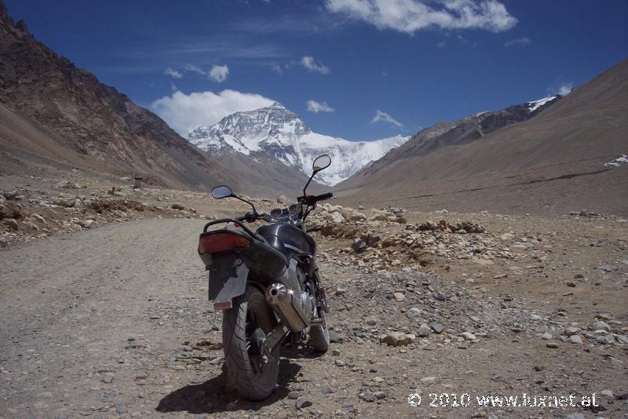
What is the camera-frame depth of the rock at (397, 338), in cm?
539.5
